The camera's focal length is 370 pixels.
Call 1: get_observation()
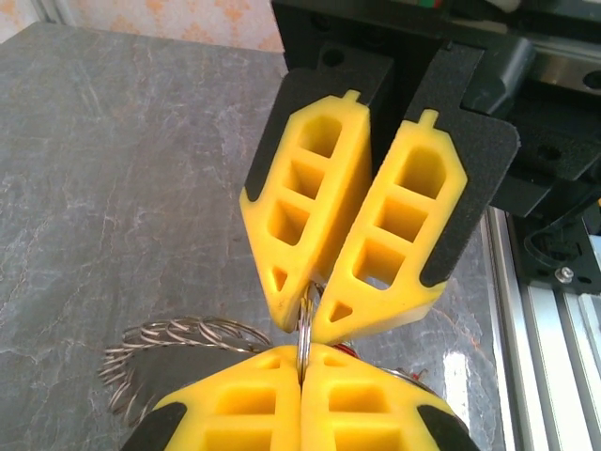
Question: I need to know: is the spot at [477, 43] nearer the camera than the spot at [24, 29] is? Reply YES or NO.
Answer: YES

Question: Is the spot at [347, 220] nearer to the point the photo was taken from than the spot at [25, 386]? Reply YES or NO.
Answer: YES

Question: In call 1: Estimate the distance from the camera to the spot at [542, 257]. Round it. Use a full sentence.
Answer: The camera is separated from the spot at [542, 257] by 33cm.

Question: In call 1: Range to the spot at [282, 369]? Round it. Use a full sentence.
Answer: From the lens, the spot at [282, 369] is about 8cm away.

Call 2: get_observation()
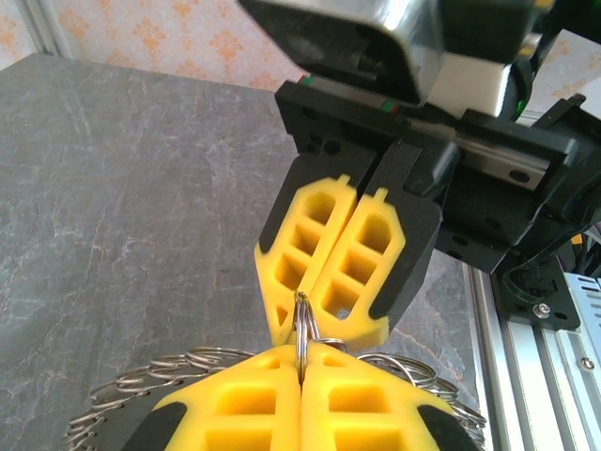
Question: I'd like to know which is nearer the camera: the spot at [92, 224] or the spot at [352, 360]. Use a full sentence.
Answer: Between the spot at [352, 360] and the spot at [92, 224], the nearer to the camera turns out to be the spot at [352, 360].

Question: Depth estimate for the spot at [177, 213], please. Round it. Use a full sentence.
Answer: The scene depth at the spot at [177, 213] is 40cm.

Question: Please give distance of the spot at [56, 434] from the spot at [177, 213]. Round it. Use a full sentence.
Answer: The segment joining the spot at [56, 434] and the spot at [177, 213] has a length of 22cm.

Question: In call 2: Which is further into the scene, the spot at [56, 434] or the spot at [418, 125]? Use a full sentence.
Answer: Of the pair the spot at [56, 434] and the spot at [418, 125], the one farther out is the spot at [56, 434].

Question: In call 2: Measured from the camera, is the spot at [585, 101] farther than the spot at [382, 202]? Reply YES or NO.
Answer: YES

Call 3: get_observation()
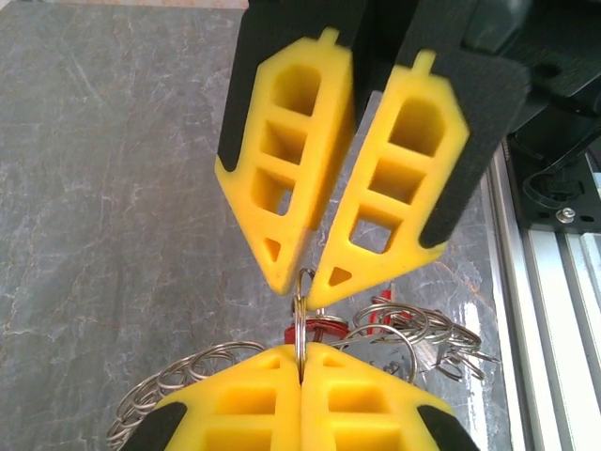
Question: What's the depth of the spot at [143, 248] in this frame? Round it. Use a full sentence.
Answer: From the viewpoint of this photo, the spot at [143, 248] is 33cm away.

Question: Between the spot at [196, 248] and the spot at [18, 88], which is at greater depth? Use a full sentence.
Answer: Comparing how far the spot at [196, 248] and the spot at [18, 88] are from the camera, the farther is the spot at [18, 88].

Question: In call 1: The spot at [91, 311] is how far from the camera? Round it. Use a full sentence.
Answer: The camera is separated from the spot at [91, 311] by 30cm.

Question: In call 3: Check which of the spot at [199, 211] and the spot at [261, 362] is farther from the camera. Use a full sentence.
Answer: When the spot at [199, 211] and the spot at [261, 362] are compared by camera distance, the farther is the spot at [199, 211].

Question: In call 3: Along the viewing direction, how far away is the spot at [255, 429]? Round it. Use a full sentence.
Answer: The spot at [255, 429] appears at a camera distance of 6cm.

